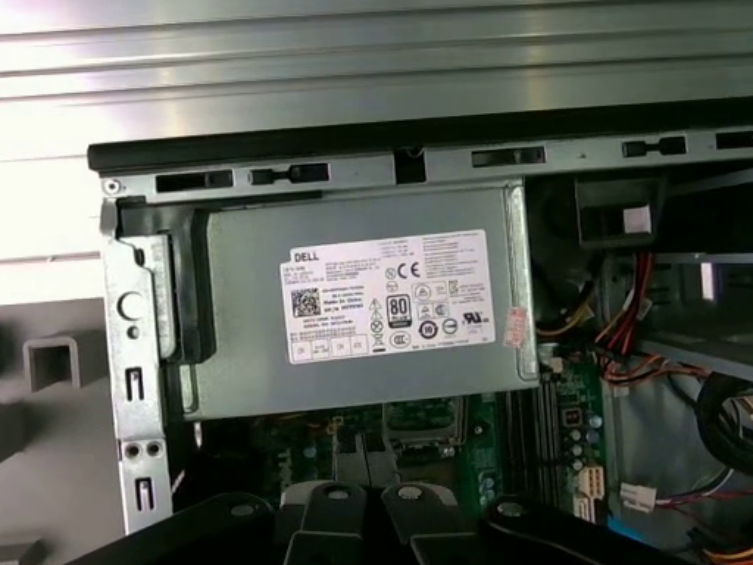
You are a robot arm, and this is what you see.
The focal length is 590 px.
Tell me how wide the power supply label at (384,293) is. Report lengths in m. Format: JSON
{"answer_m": 0.043}
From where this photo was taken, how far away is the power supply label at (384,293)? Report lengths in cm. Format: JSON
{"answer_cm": 21.7}
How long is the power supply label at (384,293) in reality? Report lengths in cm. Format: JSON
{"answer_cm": 7.8}
